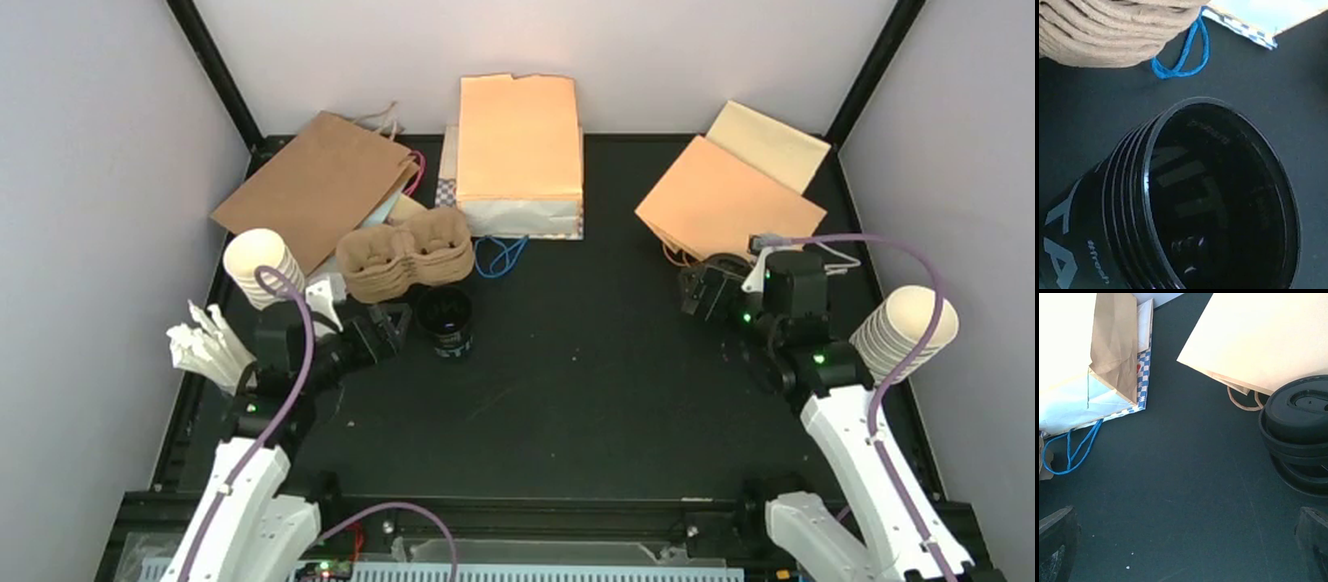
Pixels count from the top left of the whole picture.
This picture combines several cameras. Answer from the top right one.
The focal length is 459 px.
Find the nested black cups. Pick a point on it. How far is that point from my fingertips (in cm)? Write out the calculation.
Where the fingertips would meet: at (1142, 274), depth ≈ 9.6 cm
Nested black cups: at (1173, 219), depth ≈ 24.3 cm
Forward = object depth - fingertip depth = 24.3 - 9.6 = 14.7 cm
Right of the fingertips ≈ 1.7 cm
Down from the fingertips ≈ 2.1 cm
Distance = sqrt(forward^2 + right^2 + down^2) = sqrt(14.7^2 + 1.7^2 + 2.1^2) = 14.9 cm
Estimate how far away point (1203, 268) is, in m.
0.22
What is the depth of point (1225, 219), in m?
0.22
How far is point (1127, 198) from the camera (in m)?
0.16
